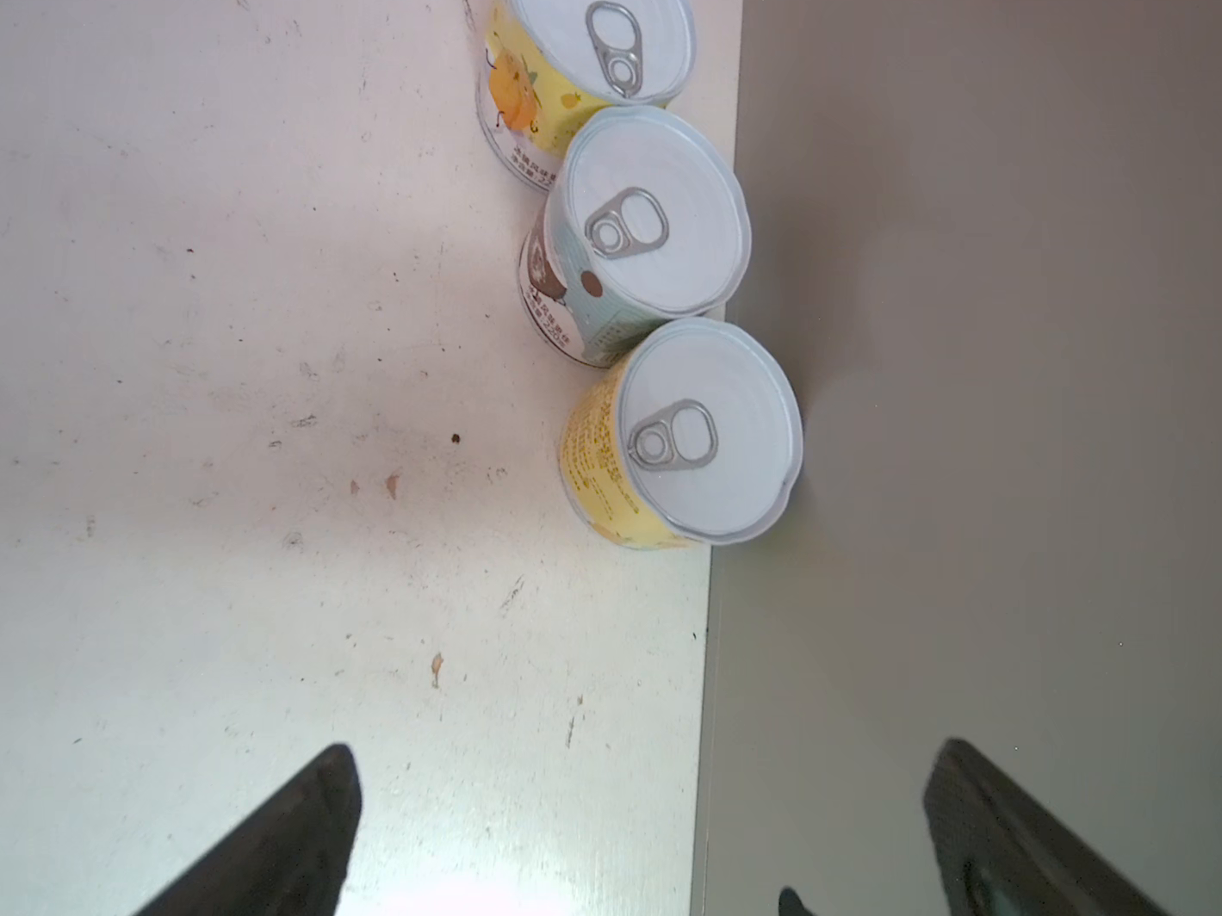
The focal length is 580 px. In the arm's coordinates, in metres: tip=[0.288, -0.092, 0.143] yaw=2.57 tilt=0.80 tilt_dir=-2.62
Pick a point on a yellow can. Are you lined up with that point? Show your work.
Yellow can: at (591, 37)
Going straight down, the gripper lands at: (475, 680)
Offset right in the image ≈ 0.015 m
Offset up in the image ≈ 0.211 m
Image right, in the arm's axes = (cos(yaw), sin(yaw)) = (cos(2.57), sin(2.57)) = (-0.841, 0.541)
Image up, in the arm's axes = (-sin(yaw), cos(yaw)) = (-0.541, -0.841)
Move = offset right × image right + offset up × image up = 0.015 × (-0.841, 0.541) + 0.211 × (-0.541, -0.841) = (-0.127, -0.169) m
Goal = tip + move = (0.288, -0.092) + (-0.127, -0.169) = (0.161, -0.261) m
Distance to move = √((-0.127)² + (-0.169)²) = 0.211 m
Lined up (within 0.02 m)? 0.211 ≥ 0.02, so no
